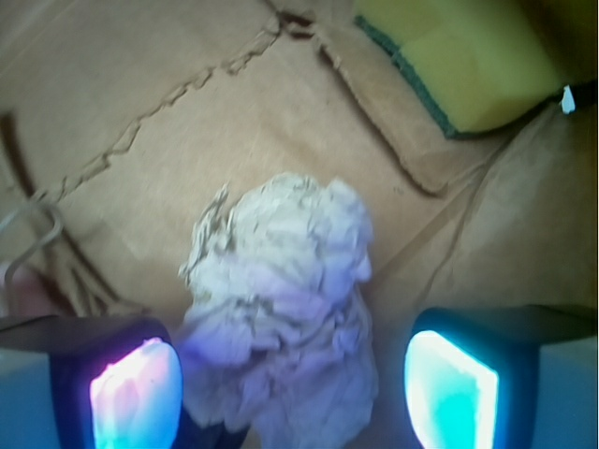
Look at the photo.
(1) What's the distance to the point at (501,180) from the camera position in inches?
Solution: 4.0 in
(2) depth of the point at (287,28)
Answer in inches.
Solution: 4.1 in
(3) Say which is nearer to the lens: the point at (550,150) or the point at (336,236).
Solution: The point at (336,236)
